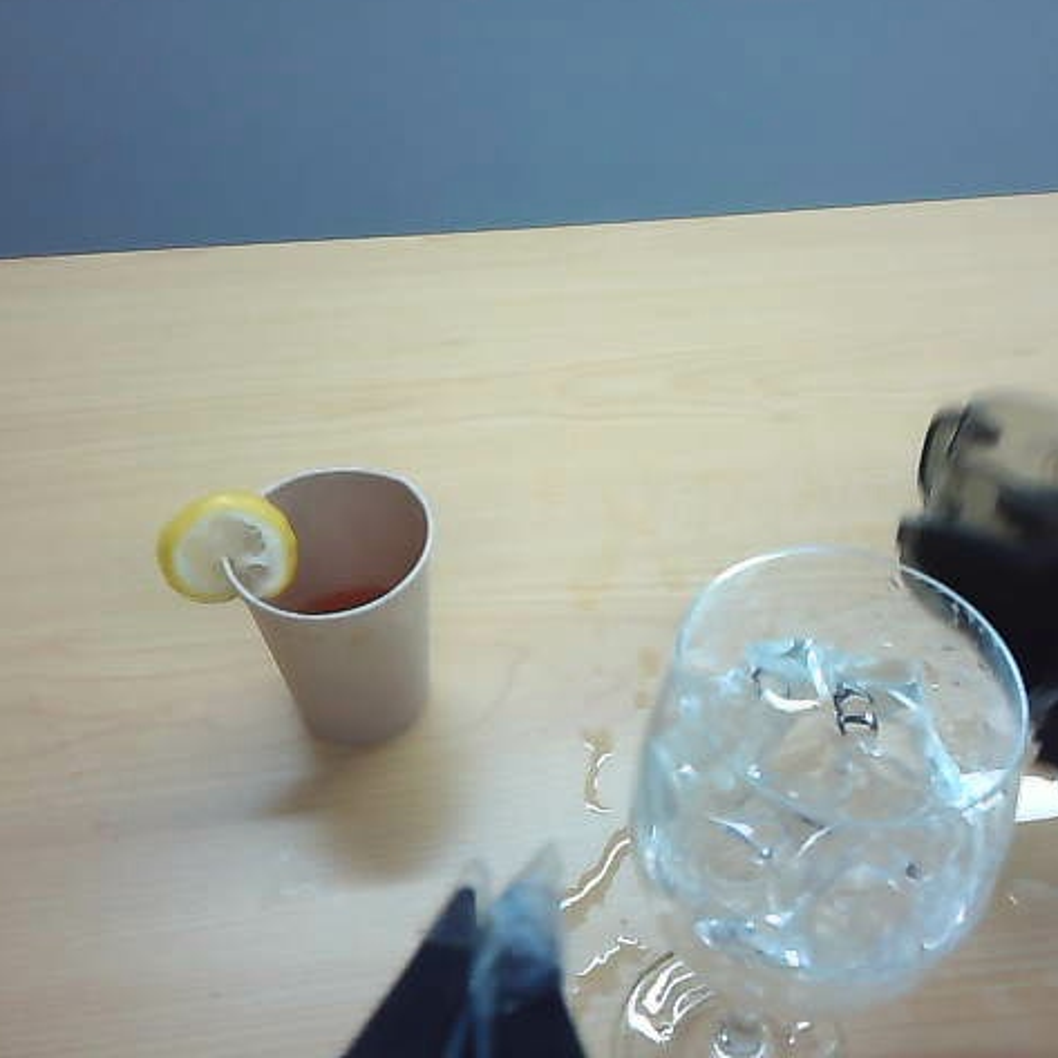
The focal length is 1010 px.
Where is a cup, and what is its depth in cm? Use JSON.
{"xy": [345, 631], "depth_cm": 34.2}
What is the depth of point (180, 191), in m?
1.41
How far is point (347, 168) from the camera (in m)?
1.42
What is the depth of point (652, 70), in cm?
135.9
